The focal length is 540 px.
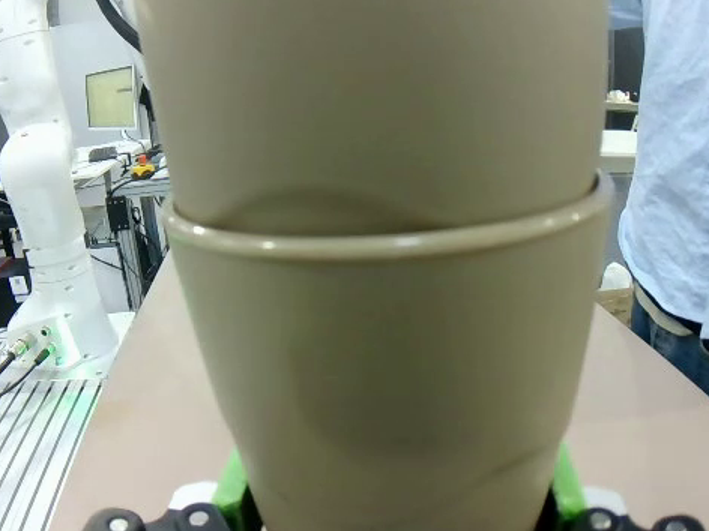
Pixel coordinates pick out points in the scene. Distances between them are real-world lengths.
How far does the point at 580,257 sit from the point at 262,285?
0.137 ft

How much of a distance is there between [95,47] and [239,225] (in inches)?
144.46

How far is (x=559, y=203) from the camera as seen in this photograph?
65 millimetres

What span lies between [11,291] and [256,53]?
7.738ft

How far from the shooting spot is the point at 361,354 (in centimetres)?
6.6

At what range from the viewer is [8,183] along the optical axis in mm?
673

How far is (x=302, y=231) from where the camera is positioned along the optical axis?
0.06 meters

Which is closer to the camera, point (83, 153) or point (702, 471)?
point (702, 471)

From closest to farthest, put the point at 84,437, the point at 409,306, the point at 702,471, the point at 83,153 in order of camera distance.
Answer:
1. the point at 409,306
2. the point at 702,471
3. the point at 84,437
4. the point at 83,153

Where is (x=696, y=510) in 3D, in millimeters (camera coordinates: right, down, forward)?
(259, 187, 324)

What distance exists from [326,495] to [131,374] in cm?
54.2

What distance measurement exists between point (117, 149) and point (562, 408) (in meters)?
3.13

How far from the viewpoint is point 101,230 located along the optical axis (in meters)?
2.44

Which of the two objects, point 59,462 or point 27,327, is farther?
point 27,327

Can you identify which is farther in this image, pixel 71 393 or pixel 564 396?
pixel 71 393

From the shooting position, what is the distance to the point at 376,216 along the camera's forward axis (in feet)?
0.20

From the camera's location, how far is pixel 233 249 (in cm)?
6.4

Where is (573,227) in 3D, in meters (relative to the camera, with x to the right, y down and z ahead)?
(0.028, -0.005, 0.065)

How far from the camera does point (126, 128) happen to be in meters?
2.88

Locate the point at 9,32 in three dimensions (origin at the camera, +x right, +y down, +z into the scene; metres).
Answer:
(-0.483, -0.326, 0.598)

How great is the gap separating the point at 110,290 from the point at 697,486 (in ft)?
8.31

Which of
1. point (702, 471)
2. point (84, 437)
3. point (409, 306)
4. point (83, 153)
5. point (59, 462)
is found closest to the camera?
point (409, 306)

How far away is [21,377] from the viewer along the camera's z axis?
75.1cm
